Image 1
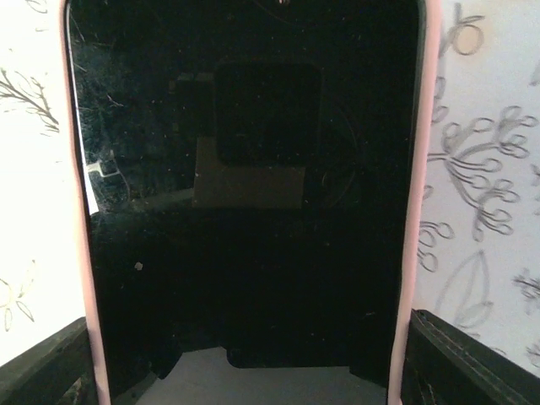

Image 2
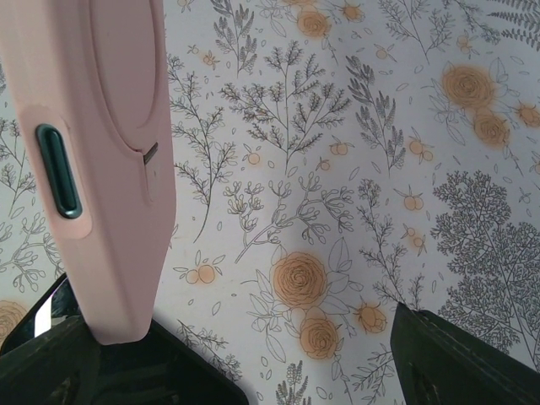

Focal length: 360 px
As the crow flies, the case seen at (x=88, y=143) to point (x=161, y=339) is 19.3 centimetres.
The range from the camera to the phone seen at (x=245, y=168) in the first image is 7.7 centimetres.
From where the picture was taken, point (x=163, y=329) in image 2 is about 23.1 centimetres away.
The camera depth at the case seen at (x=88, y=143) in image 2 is 6.7 centimetres.
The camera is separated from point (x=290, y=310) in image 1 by 8.6 centimetres.
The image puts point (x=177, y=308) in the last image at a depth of 24.2 centimetres.
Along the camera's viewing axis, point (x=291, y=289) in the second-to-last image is 8.5 centimetres out.
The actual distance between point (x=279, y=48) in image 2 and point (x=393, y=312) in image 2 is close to 22.8 centimetres.
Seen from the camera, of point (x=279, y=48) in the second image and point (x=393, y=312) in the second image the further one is point (x=279, y=48) in the second image.
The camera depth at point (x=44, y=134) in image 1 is 8.0 centimetres.
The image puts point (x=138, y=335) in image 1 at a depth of 8.4 centimetres.
